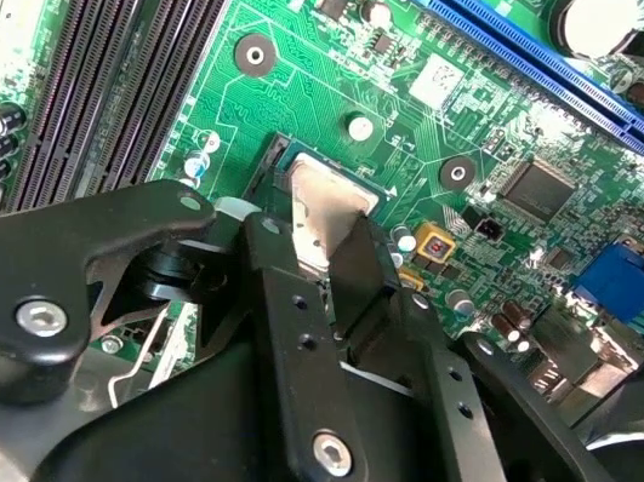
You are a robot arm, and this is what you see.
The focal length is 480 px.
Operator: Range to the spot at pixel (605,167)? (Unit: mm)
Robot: It's 166 mm away.
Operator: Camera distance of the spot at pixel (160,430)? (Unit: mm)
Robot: I'd estimate 61 mm.
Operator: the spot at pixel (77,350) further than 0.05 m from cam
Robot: yes
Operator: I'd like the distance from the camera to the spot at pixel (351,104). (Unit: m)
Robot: I'd estimate 0.148 m.
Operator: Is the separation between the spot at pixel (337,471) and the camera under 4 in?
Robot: yes
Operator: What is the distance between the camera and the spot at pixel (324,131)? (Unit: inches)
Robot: Roughly 5.9 in.
